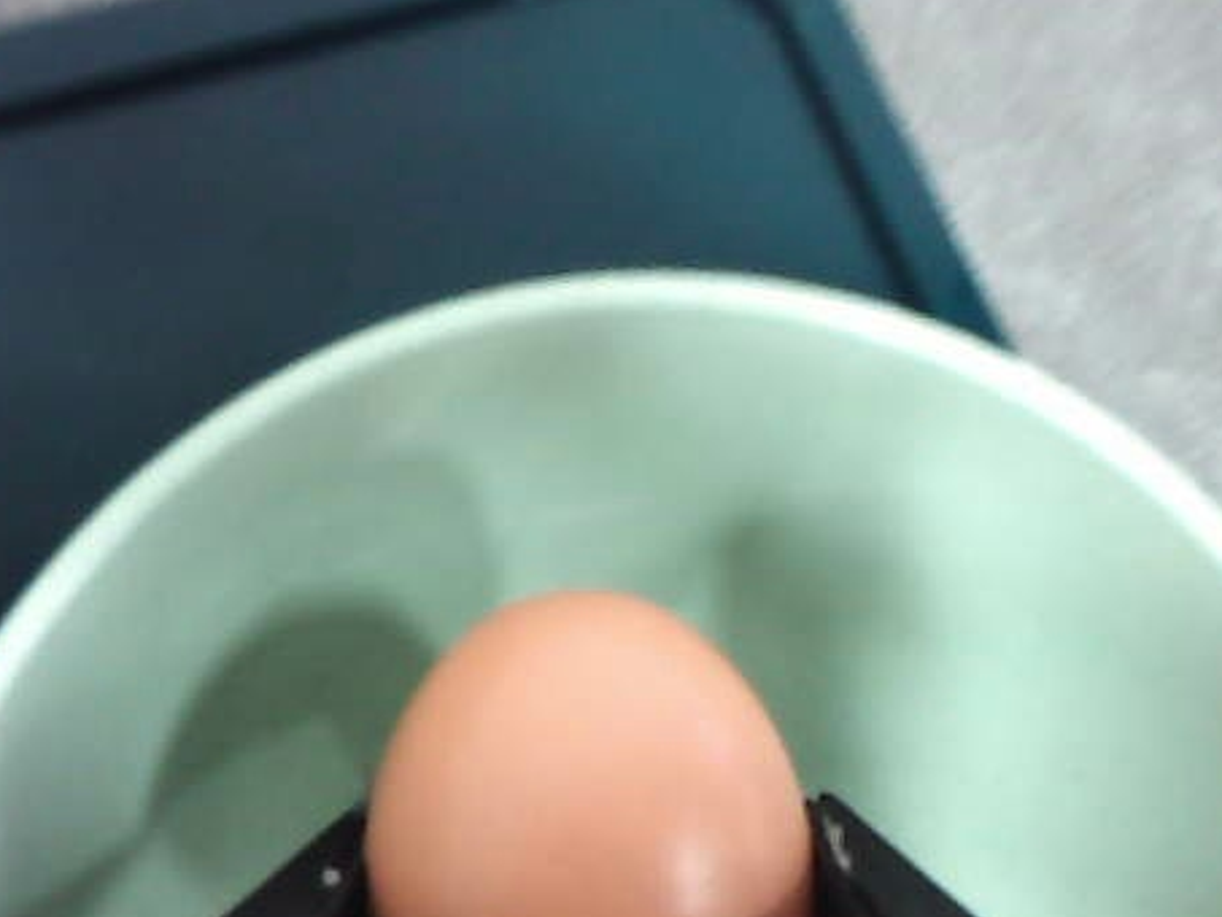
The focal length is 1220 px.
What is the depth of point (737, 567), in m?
0.15
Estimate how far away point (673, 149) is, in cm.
18.7
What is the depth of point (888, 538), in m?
0.14
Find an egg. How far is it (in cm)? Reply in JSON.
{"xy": [589, 823], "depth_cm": 10.0}
